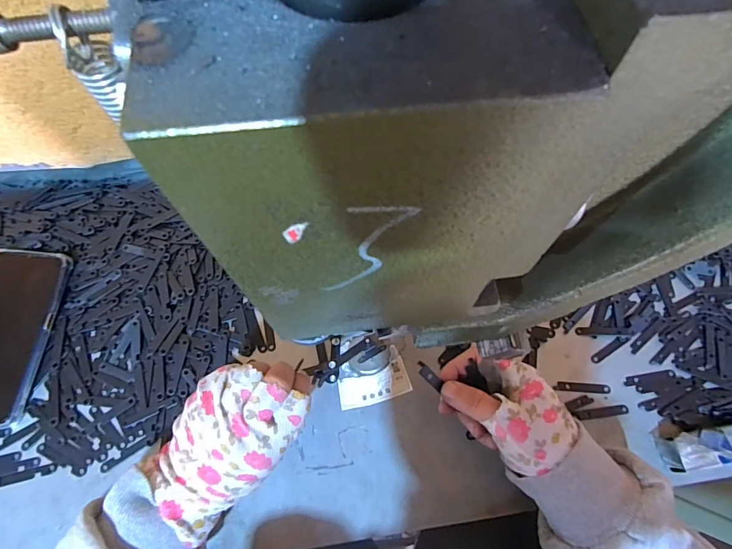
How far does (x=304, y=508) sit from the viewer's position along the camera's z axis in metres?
0.347

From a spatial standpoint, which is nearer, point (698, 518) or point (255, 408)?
point (255, 408)

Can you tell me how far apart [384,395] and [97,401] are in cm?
26.8

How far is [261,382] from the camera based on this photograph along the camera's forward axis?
0.895 ft

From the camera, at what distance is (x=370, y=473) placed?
0.357 m

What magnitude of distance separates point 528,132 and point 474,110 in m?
0.013

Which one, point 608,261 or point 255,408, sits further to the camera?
point 255,408

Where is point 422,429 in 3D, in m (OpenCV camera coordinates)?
(0.053, 0.144, 0.369)

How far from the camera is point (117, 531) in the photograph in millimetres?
262

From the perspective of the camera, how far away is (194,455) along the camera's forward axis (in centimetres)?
26.8

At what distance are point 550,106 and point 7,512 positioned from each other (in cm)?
49.6

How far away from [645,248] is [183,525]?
31.5cm

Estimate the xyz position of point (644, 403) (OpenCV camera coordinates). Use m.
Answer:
(0.268, 0.123, 0.371)

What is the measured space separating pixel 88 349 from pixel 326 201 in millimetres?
420

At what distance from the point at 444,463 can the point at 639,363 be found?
219mm

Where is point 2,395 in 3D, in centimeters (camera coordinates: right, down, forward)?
(-33.2, 11.0, 38.1)

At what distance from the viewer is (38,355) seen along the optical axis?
392 mm

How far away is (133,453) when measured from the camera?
36.4 cm

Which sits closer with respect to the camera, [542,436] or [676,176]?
[676,176]

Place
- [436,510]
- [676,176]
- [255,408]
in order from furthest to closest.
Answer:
[436,510], [255,408], [676,176]

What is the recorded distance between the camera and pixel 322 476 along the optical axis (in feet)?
1.171

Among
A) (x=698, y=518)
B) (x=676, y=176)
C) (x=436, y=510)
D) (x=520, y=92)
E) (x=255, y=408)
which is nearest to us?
(x=520, y=92)

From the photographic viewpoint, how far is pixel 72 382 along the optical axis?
0.388m
